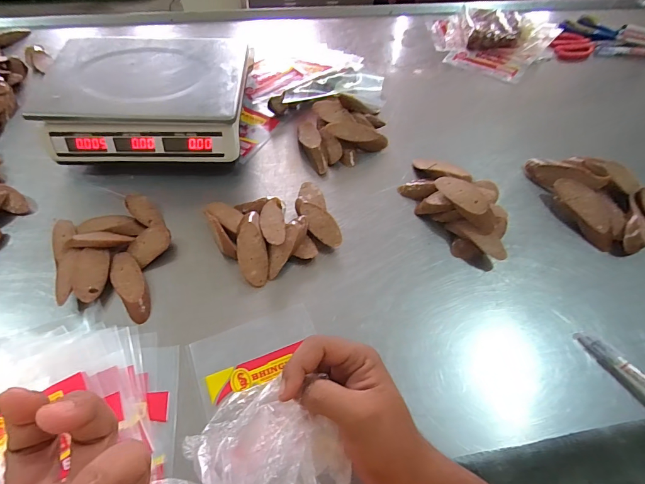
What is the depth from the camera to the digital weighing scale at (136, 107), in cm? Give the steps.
Opposite edges: (22, 104), (242, 104)
Real size parallel to the image plane ≈ 40.1 cm
Apparent size = 242 - 22 = 220 px
Focal length ≈ 370 px
Depth = focal length · real size / apparent size = 370 · 40.1 / 220 = 67.4 cm
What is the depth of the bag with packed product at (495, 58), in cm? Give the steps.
Opposite edges: (431, 26), (559, 34)
Real size parallel to the image plane ≈ 27.9 cm
Apparent size = √((559 - 431)² + (34 - 26)²) = 128 px
Depth = focal length · real size / apparent size = 370 · 27.9 / 128 = 80.6 cm
